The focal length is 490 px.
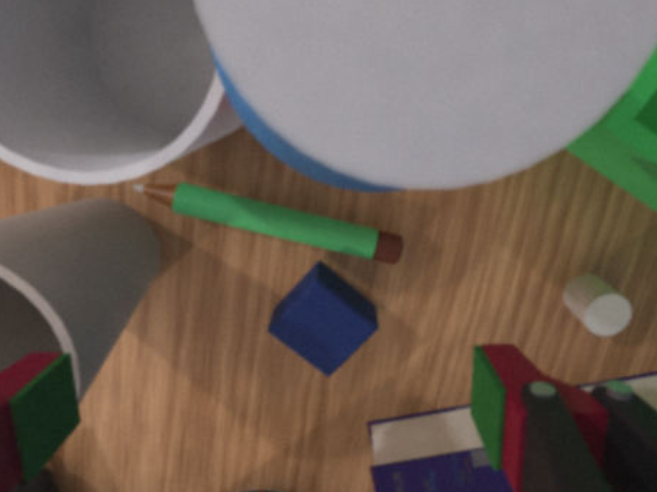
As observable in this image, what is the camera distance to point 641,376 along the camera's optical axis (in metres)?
0.227

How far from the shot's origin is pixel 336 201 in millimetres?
204

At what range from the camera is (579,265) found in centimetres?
21.0

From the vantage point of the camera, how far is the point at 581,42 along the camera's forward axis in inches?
1.13

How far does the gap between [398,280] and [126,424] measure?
149 mm

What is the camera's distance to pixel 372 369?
0.231 meters

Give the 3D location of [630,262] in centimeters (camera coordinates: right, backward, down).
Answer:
(13.3, -20.9, 0.7)

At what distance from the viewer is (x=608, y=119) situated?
0.380ft

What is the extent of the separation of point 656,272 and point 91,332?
22.3 centimetres

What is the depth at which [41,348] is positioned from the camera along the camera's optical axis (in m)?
0.186

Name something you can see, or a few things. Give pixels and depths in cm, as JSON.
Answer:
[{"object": "bottle", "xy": [431, 10], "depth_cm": 2.8}, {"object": "marker", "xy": [277, 220], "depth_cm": 19.5}, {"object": "cap", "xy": [596, 304], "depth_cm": 19.4}, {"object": "mug", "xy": [58, 20], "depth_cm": 16.1}, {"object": "block", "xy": [323, 319], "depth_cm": 19.7}]

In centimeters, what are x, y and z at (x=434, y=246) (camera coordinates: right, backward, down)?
(4.7, -20.9, 0.0)

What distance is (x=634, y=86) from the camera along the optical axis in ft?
0.371
